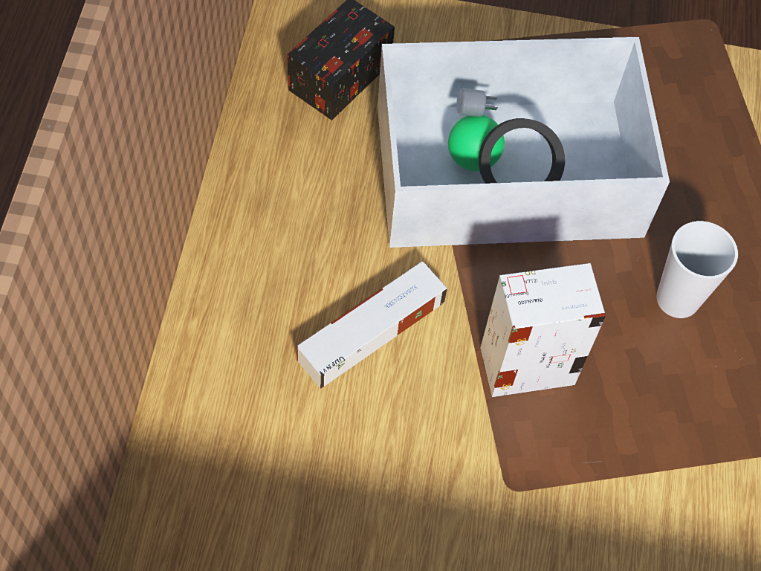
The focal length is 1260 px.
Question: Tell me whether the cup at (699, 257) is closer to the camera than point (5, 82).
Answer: yes

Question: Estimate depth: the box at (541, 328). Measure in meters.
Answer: 1.24 m

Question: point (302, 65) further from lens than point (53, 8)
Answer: no

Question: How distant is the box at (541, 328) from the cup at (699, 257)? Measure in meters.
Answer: 0.27 m

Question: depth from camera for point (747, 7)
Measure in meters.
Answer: 2.61 m

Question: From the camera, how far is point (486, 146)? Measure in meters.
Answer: 1.43 m

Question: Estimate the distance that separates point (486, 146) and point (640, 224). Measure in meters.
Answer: 0.20 m

